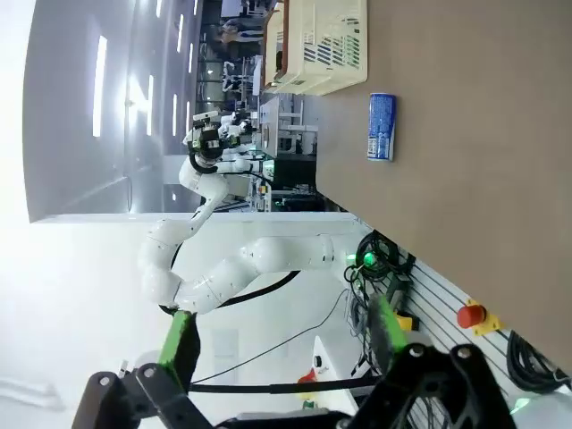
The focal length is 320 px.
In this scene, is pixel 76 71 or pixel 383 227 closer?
pixel 383 227

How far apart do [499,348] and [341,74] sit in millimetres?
673

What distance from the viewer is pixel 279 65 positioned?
1.008 metres

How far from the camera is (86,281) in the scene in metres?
1.769

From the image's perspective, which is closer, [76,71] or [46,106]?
[46,106]

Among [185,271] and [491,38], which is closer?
[491,38]

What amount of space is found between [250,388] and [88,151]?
2.853 meters

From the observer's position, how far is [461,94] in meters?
0.404

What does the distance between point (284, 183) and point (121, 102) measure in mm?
2269

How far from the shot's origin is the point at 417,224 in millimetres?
547

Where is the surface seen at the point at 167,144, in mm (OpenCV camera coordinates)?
(-2074, -1322, 5320)

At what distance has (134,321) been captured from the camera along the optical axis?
187.0cm

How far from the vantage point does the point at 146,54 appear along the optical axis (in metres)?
3.924

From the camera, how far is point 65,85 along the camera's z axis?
2.065 m

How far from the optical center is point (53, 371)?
1891 millimetres

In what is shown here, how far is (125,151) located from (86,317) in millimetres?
2357

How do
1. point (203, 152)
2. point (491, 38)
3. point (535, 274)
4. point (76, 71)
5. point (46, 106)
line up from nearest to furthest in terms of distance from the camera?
point (535, 274) < point (491, 38) < point (203, 152) < point (46, 106) < point (76, 71)

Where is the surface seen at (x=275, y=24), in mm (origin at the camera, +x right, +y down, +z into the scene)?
(-32, -630, 913)

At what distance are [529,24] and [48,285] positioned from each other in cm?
250.8

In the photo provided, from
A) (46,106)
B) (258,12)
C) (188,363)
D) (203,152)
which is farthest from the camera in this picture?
(258,12)

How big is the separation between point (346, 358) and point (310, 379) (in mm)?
760

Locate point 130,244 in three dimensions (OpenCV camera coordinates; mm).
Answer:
(-909, 146, 1749)

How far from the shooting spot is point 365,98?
2.387ft
